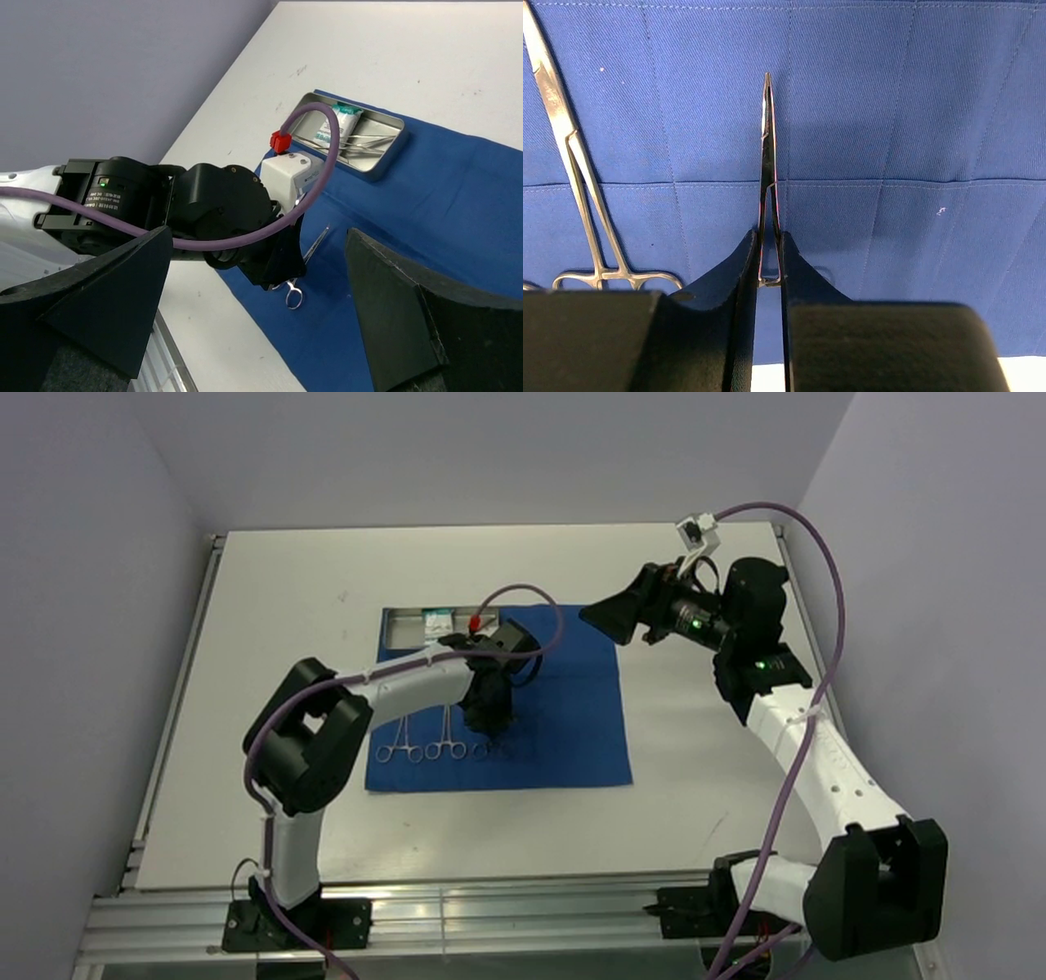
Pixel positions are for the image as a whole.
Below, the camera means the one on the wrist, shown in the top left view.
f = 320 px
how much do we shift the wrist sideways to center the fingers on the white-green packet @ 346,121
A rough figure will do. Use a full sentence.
The lateral move that lines the hand up with the white-green packet @ 346,121 is 121 millimeters to the right.
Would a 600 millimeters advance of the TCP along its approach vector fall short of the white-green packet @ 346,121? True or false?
false
